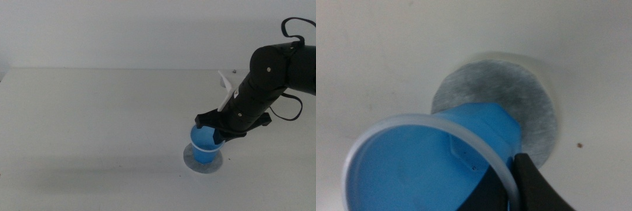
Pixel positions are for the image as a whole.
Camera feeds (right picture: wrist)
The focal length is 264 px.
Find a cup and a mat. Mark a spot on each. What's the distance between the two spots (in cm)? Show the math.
Cup: at (420, 161), depth: about 16.8 cm
Mat: at (504, 94), depth: about 17.5 cm
Offset in the image plane: about 6.9 cm
Depth offset = 17.5 - 16.8 = 0.7 cm
Distance = sqrt(offset in the image plane^2 + depth offset^2) = sqrt(6.9^2 + 0.7^2) = 6.9 cm
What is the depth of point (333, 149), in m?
0.208
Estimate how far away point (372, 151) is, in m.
0.164
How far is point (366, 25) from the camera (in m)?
0.190
